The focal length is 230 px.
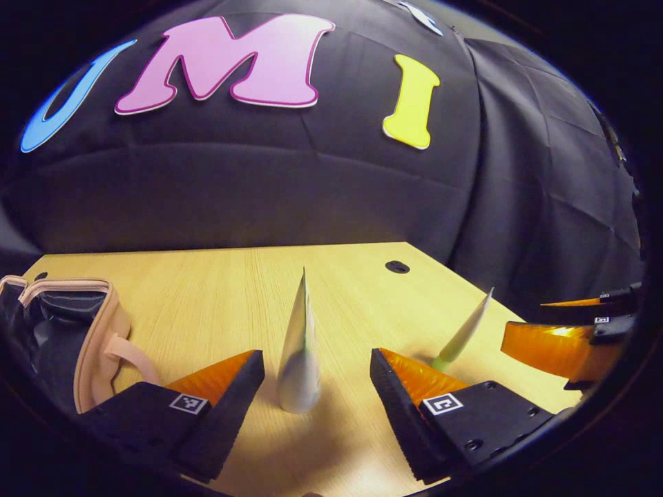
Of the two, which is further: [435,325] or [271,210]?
[271,210]

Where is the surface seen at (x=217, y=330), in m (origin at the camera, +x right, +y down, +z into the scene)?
(-0.142, 0.118, 0.233)

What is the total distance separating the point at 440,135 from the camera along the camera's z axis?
0.440 metres

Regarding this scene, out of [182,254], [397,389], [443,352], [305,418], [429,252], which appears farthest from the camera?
[429,252]

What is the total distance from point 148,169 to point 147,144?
5.2 centimetres

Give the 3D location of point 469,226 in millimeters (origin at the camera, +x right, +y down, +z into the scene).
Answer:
(453, -85, 618)

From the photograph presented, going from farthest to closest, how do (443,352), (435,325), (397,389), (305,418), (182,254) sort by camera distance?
(182,254) → (435,325) → (443,352) → (305,418) → (397,389)

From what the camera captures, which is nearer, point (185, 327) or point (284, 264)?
point (185, 327)

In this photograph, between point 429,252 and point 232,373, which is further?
point 429,252

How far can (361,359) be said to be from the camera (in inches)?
8.73

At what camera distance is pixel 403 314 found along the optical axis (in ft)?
1.003

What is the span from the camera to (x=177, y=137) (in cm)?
25.4

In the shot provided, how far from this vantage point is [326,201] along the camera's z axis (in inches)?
17.21

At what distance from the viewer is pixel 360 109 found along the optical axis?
0.348 meters

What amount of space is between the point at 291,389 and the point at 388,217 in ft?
1.545

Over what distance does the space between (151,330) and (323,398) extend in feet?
0.761

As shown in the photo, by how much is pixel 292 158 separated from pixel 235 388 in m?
0.385

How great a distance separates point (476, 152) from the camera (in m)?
0.510

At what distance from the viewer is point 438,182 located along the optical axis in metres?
0.516

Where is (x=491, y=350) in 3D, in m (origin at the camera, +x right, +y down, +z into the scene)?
(0.230, 0.160, 0.220)

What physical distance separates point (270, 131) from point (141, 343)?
1.347ft

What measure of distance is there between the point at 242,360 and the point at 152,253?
1.330 ft

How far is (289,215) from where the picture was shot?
427 mm
